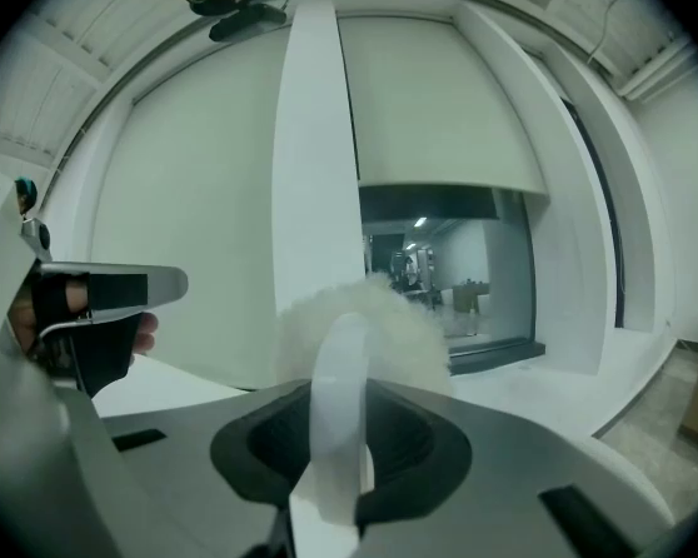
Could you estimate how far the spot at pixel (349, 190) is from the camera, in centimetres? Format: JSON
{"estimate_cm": 42.5}
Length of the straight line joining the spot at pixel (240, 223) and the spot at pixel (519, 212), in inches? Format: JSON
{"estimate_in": 48.7}
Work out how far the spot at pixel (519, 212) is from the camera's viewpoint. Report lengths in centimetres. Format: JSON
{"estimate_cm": 71.3}
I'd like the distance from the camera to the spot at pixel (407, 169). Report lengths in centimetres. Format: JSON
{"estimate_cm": 54.1}
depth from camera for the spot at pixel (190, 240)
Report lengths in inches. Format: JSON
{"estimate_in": 24.1}
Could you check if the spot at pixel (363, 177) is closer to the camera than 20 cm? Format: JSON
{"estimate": false}
